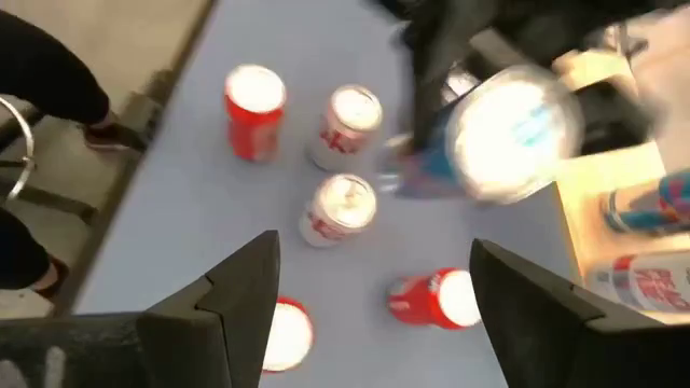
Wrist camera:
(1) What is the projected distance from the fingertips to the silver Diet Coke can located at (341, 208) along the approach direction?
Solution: 22.3 cm
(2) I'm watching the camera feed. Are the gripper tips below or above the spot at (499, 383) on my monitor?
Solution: above
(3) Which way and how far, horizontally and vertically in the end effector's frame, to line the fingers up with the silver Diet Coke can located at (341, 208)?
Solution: left 2.0 cm; down 7.7 cm
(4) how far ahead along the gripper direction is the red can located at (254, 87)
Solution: 27.3 cm
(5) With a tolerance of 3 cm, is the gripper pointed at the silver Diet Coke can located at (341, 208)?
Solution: no
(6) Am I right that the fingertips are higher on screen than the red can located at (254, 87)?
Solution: no
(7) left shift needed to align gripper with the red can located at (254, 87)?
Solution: yes
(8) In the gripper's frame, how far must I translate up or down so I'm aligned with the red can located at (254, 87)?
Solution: up 3.5 cm
